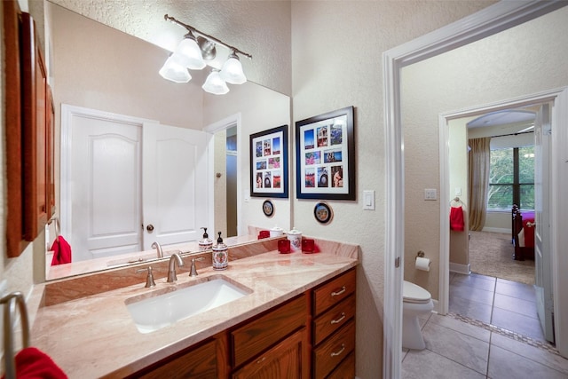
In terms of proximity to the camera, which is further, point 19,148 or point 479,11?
point 479,11

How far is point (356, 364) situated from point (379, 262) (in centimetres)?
72

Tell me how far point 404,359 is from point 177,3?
2.82 meters

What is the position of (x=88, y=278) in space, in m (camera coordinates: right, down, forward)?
(-0.85, 0.39, 0.99)

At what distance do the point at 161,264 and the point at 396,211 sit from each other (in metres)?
1.33

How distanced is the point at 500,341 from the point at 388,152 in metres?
1.99

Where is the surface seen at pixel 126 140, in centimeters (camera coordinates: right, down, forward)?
(-79, -25, 115)

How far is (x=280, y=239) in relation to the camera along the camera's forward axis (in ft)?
5.79

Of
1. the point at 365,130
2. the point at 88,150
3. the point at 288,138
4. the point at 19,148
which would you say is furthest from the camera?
the point at 288,138

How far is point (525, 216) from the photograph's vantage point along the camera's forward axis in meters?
3.95

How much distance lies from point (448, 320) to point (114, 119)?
124 inches

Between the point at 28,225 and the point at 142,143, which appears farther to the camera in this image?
the point at 142,143

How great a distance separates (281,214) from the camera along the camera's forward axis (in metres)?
1.86

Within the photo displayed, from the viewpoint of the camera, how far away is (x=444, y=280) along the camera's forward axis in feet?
7.80

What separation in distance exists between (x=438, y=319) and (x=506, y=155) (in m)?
5.75

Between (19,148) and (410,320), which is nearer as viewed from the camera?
(19,148)

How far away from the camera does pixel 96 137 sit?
106cm

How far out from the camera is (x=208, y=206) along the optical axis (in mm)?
1494

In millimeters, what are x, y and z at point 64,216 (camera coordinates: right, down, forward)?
(-961, 117, 1001)

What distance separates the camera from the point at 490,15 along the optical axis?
3.41 feet

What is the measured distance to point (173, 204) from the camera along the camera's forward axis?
1.35 metres

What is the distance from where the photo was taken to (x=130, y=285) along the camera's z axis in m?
1.09

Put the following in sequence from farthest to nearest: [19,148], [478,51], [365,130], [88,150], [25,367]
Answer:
[478,51], [365,130], [88,150], [19,148], [25,367]
